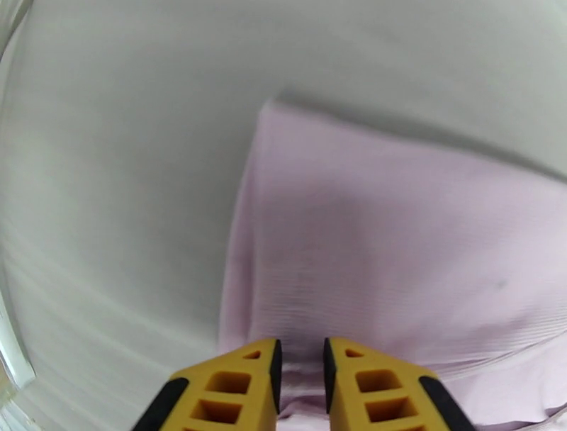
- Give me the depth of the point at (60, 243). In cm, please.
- 9.7 centimeters
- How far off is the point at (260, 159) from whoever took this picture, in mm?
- 93 millimeters
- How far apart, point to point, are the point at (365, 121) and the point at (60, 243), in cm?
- 13.3 centimeters
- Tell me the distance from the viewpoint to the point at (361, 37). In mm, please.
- 88 millimeters
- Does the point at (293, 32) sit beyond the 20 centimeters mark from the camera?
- no
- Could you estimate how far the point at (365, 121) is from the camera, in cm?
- 9.2 centimeters
